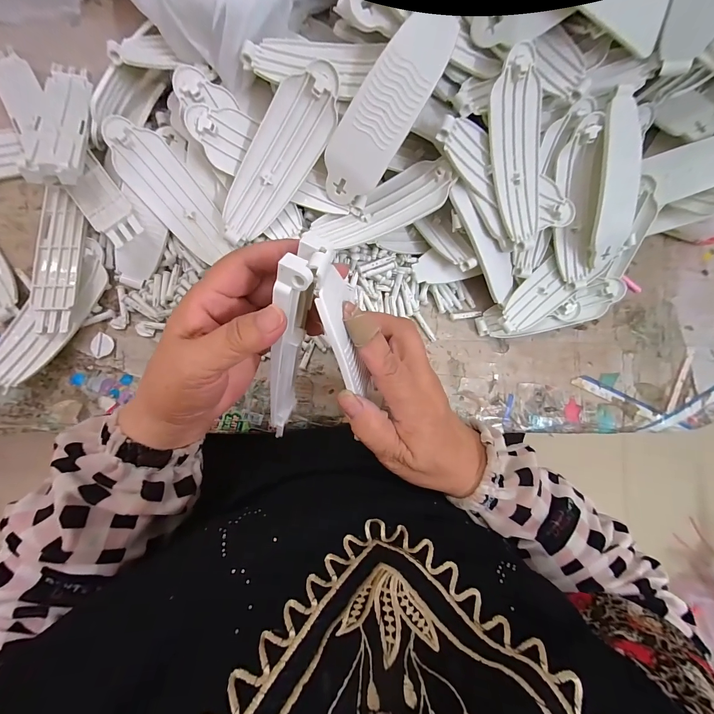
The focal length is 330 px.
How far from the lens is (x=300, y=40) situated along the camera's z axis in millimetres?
288

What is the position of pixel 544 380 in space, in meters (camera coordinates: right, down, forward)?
(0.225, 0.029, 0.391)

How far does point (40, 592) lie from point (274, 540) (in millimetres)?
152

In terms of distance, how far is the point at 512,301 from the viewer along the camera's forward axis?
361 mm

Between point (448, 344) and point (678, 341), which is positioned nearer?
point (448, 344)

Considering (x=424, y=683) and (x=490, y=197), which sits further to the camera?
(x=490, y=197)

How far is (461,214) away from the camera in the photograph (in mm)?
315

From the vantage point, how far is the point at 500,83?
27.8 centimetres

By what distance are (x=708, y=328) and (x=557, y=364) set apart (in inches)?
9.04

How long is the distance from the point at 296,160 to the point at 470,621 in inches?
13.81

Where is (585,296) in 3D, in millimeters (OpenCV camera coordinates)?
(262, -70, 375)

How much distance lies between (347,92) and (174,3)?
0.489 ft

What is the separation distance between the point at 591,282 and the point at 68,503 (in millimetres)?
505

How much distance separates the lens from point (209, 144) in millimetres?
284

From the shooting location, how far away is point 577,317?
0.377 m

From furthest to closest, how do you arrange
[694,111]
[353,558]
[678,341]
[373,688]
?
[678,341] → [694,111] → [353,558] → [373,688]

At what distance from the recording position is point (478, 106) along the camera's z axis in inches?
11.56

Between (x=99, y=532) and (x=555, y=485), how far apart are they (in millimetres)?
334

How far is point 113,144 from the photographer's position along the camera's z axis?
301 mm

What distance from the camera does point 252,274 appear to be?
0.616 ft

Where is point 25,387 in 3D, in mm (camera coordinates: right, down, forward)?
(-325, 30, 321)

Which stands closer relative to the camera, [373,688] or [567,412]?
[373,688]

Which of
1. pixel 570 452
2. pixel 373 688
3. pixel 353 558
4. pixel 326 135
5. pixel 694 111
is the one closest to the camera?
pixel 373 688
